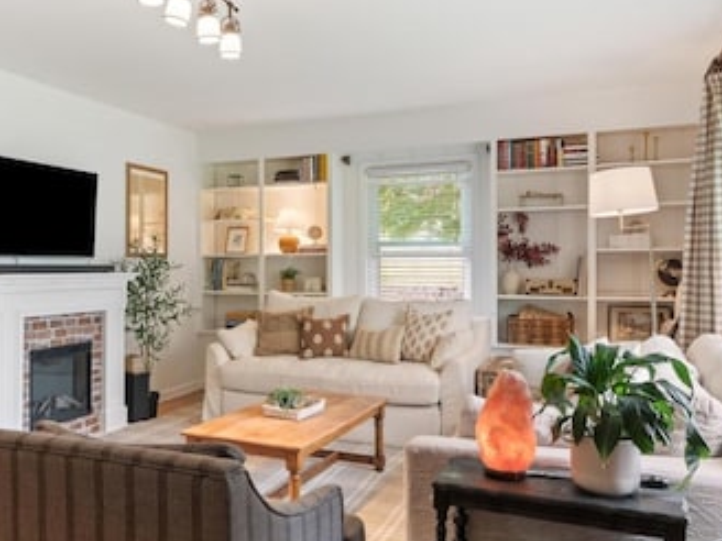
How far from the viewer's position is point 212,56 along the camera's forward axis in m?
4.07

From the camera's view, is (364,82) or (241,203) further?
(241,203)

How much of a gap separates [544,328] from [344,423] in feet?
8.28

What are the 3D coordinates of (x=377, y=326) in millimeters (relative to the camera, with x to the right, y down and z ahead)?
(99, 416, 5168)

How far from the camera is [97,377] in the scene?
4721mm

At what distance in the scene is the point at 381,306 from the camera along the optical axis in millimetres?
5264

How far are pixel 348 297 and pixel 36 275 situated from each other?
2.36m

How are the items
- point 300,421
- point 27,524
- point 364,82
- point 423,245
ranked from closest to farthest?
point 27,524
point 300,421
point 364,82
point 423,245

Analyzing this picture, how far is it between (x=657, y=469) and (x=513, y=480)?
1.46 ft

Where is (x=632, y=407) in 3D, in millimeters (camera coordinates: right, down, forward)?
(660, 342, 1821)

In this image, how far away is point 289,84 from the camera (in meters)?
4.80

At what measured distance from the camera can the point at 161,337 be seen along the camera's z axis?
18.4ft

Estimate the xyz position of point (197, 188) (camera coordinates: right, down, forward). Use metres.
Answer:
(-1.58, -0.79, 6.40)

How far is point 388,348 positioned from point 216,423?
5.78 ft

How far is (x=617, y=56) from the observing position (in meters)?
4.45

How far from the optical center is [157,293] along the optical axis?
553 cm

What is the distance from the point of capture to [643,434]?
1811 millimetres

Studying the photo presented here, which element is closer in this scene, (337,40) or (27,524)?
(27,524)

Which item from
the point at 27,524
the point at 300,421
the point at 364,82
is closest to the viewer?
the point at 27,524

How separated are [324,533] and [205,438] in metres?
1.56

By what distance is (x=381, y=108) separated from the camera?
569 cm

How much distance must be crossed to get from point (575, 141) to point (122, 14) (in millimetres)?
3495

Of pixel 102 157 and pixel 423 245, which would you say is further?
pixel 423 245
